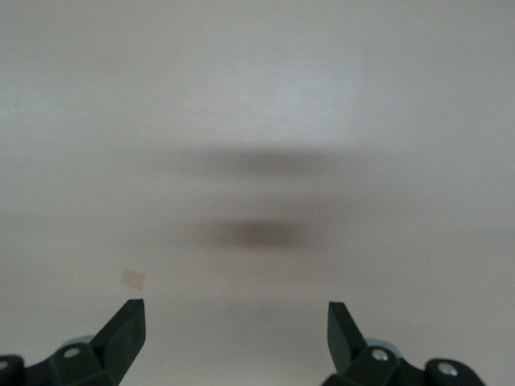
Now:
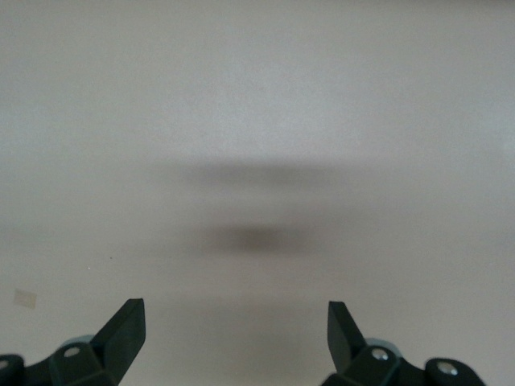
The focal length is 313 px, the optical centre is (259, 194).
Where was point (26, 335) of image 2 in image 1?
hidden
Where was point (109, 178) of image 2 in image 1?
[228, 150]
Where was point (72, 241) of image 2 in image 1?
[184, 219]
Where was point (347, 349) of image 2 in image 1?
on the gripper
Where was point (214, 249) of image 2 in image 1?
[339, 230]
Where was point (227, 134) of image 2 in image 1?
[364, 101]
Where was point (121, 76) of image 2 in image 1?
[248, 34]
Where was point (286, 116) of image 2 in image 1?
[434, 79]
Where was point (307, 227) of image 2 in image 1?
[447, 208]
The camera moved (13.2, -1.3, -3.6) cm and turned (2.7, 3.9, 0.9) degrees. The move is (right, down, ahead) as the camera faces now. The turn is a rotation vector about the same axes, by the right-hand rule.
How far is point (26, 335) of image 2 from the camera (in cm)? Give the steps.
Match in image 1: hidden, so can't triangulate
Depth ≈ 43.5 cm
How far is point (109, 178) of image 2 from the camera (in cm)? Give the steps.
Match in image 1: (228, 150)
Lens distortion: small
Corrected for the turn = (228, 150) rotated by (-2.7, -3.9, -0.9) degrees = (206, 165)
Shift in x = 206 - 109 = 97 px
Pixels from centre = 206 - 259 = -53 px
Depth = (focal length * move right - pixels from centre * move ahead) / shift = (313 * 13.2 - (-53) * (-3.6)) / 97 = (4131.6 - 190.8) / 97 = 3940.8 / 97 = 40.6 cm
